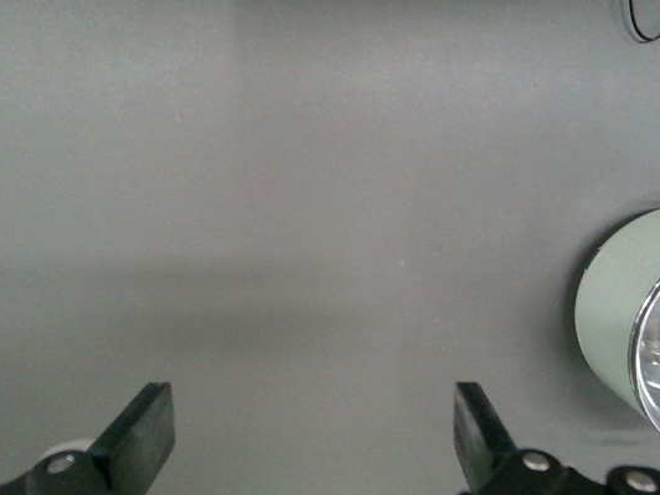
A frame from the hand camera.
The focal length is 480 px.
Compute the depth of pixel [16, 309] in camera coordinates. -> 599 mm
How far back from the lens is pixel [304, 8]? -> 511 mm
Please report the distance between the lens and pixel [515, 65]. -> 519 mm
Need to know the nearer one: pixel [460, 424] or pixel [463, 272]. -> pixel [460, 424]
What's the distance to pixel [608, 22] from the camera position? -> 506 mm
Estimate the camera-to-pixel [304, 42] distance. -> 519 mm
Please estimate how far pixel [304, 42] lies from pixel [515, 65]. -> 234 mm
